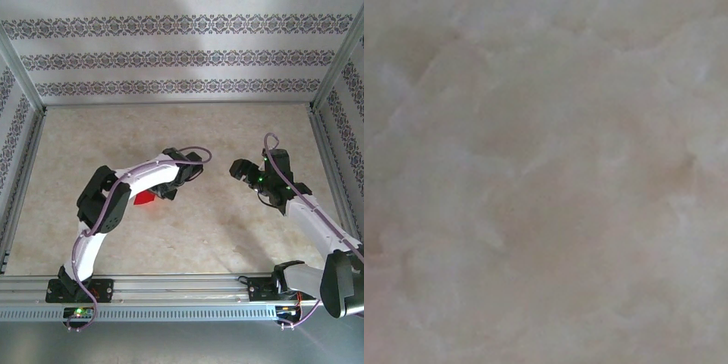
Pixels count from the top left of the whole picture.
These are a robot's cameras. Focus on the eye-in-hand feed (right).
camera range to point x=396, y=303 (inches)	12.4
sensor-to-point x=599, y=228 distance (inches)	10.0
point x=518, y=337 z-depth (inches)	10.6
nearer to lens (point x=641, y=87 / point x=446, y=30)	point x=641, y=87
